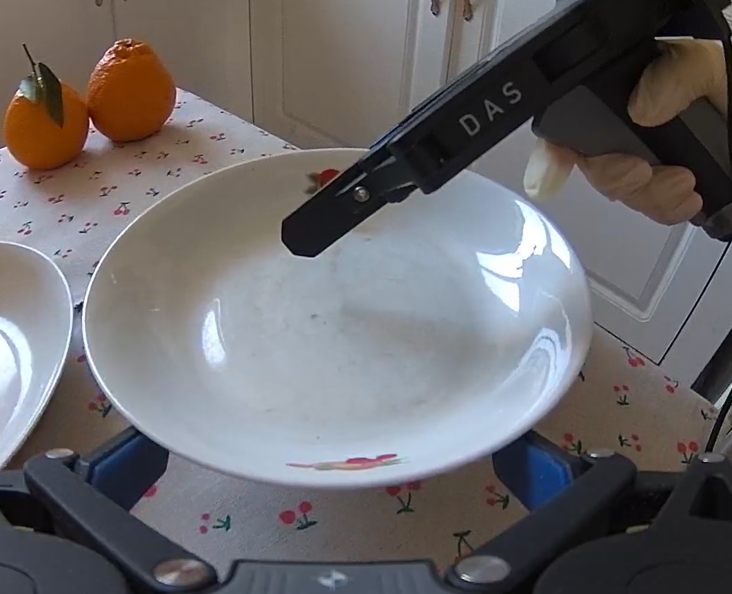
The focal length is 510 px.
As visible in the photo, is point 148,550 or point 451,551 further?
point 451,551

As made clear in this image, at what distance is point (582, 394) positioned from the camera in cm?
23.9

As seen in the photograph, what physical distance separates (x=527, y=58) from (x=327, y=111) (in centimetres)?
111.9

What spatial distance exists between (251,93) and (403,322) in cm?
134.1

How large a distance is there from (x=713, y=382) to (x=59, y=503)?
3.250 feet

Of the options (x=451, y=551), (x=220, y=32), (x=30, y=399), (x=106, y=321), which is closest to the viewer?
(x=106, y=321)

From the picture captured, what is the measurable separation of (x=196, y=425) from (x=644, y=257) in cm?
84.2

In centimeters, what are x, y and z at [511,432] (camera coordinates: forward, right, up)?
(11.7, 3.5, -3.2)

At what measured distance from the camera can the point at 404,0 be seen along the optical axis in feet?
2.80

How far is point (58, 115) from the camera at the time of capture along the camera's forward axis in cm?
33.4

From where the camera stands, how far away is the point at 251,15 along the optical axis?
1177mm

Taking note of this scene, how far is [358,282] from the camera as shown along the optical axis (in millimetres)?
200

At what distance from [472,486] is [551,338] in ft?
0.26

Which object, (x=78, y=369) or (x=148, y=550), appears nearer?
(x=148, y=550)

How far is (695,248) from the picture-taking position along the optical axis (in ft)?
2.31

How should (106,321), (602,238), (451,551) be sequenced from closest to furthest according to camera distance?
(106,321)
(451,551)
(602,238)

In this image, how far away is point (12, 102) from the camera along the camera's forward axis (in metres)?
0.32

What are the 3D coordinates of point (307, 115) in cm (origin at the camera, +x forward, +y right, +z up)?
(123.3, -14.3, 45.8)

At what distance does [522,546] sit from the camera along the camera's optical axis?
6.6 centimetres

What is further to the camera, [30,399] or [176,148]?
[176,148]

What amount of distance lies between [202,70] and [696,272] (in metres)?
1.20

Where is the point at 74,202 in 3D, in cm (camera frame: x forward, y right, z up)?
(33.4, -21.6, 7.2)

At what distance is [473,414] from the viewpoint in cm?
14.9
